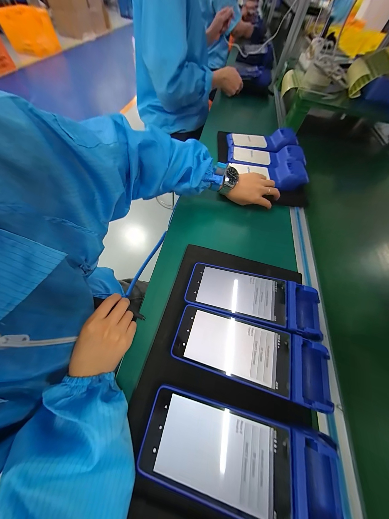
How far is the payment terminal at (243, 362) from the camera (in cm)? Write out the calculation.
Endpoints: (178, 325), (329, 381)
Real span ~ 23.8 cm
Span in pixels = sqrt((329 - 178)**2 + (381 - 325)**2) = 161 px
Focal length ~ 170 px
Depth = focal length * real span / span in pixels = 170 * 23.8 / 161 = 25.1 cm
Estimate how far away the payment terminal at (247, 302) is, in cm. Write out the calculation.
Endpoints: (190, 276), (319, 315)
Real span ~ 23.0 cm
Span in pixels = sqrt((319 - 190)**2 + (315 - 276)**2) = 135 px
Depth = focal length * real span / span in pixels = 170 * 23.0 / 135 = 29.0 cm
